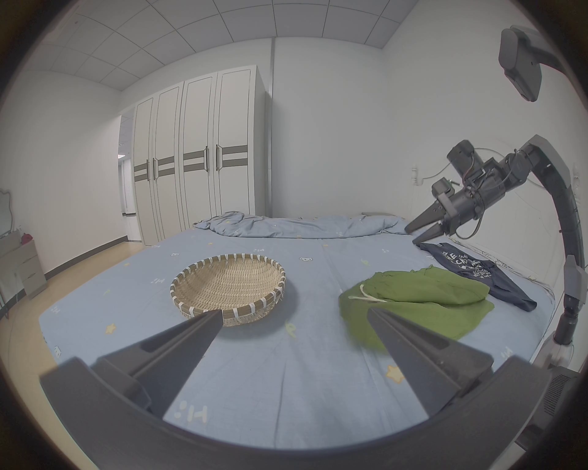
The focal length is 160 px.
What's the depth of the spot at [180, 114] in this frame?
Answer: 1.108m
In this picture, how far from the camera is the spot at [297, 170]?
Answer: 1.781m
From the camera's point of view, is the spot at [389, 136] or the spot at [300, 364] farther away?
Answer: The spot at [389, 136]
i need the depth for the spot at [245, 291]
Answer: 0.409m
